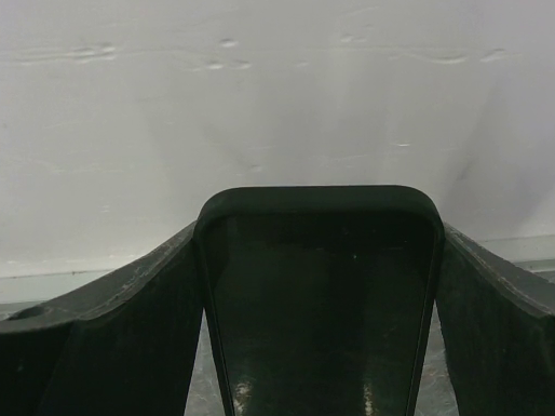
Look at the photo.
Q1. Let me know the depth of the black flat slab at (320, 324).
A1. Somewhere near 141 mm.

